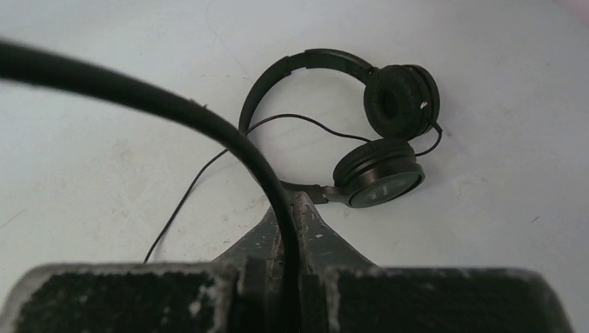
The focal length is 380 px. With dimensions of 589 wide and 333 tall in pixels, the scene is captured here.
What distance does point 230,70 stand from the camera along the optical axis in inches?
15.77

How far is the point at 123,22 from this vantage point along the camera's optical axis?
1.423 ft

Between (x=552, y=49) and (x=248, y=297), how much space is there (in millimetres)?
508

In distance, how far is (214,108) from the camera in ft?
1.24

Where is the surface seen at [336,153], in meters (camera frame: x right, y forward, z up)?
(0.039, 0.355, 0.013)

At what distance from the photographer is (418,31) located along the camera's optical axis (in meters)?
0.43

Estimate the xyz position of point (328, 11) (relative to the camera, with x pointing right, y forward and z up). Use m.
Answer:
(0.041, 0.447, 0.187)

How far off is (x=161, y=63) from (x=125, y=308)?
0.41 meters

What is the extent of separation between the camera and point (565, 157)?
0.36 m

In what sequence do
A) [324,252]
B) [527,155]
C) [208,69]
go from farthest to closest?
[208,69], [527,155], [324,252]

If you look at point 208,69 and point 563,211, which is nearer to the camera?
point 563,211

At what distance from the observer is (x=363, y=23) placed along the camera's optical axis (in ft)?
1.44

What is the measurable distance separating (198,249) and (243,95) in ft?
0.54

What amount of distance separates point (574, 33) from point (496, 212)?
0.893 ft

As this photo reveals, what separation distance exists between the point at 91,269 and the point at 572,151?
1.426 ft

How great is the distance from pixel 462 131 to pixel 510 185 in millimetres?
66

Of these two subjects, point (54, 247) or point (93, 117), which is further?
point (93, 117)

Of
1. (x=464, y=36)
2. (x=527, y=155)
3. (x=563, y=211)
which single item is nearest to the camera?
(x=563, y=211)

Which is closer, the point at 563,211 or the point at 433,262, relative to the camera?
the point at 433,262

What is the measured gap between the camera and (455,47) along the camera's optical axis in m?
0.42

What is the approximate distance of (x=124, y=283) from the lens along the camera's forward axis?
3.4cm

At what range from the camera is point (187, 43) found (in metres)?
0.42

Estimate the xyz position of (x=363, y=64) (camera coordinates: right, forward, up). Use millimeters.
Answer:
(67, 366, 100)
